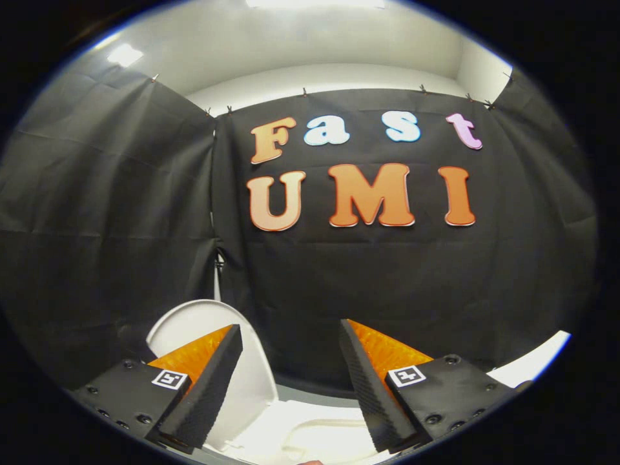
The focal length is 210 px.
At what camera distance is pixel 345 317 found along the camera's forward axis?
916 mm

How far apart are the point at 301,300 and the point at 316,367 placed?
0.482 m

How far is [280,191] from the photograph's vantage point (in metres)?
1.098

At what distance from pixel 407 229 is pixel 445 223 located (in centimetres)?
19.6

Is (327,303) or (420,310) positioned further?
(327,303)

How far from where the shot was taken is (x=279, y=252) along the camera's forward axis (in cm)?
107.7

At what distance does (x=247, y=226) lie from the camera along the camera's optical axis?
1183mm

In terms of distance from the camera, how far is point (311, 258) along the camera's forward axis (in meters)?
1.006

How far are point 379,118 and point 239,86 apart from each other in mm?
1294

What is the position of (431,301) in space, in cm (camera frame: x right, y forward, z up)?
(55.5, 79.6, -34.8)

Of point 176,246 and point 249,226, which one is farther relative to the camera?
point 249,226

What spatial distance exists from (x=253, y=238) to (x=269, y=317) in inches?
20.76

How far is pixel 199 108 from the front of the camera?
3.685 ft

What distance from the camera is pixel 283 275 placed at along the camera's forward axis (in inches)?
41.75

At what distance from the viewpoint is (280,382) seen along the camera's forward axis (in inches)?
41.63

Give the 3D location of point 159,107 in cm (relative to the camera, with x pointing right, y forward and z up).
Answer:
(-83.3, 76.7, 85.0)

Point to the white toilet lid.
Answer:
(202,329)

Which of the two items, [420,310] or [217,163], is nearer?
[420,310]
